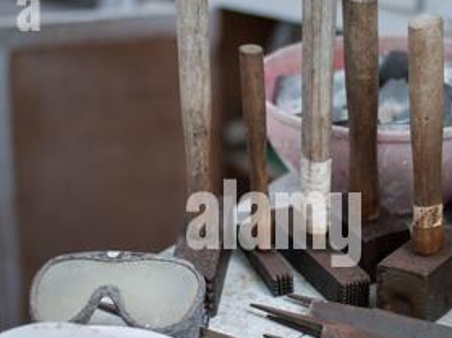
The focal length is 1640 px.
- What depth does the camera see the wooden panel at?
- 2.67 m.
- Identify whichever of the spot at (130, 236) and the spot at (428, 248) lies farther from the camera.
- The spot at (130, 236).
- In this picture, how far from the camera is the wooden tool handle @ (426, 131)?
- 1.48 m.
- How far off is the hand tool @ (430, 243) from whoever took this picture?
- 1.51 m.
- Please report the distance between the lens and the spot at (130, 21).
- 2.65 m.
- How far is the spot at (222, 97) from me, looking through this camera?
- 2.94 m.
